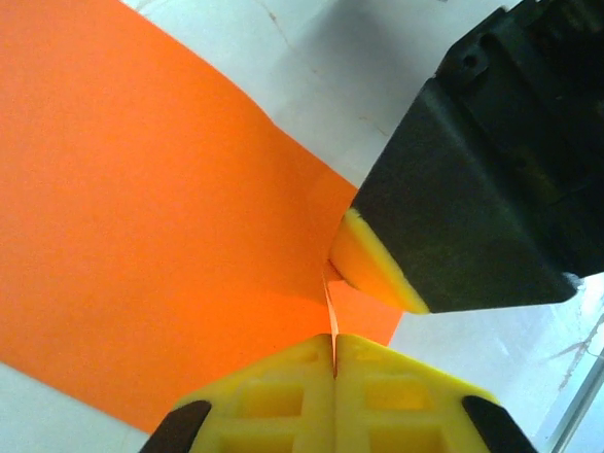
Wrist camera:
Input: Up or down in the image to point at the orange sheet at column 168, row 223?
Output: It's up.
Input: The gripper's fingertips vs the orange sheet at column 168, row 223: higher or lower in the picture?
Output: In the picture, the gripper's fingertips appear lower than the orange sheet at column 168, row 223.
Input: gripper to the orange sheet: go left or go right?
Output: Left, judging by the image.
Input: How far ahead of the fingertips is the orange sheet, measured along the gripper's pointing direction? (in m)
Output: 0.039 m more.
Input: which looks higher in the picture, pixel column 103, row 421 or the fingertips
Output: In the picture, the fingertips appear higher than pixel column 103, row 421.
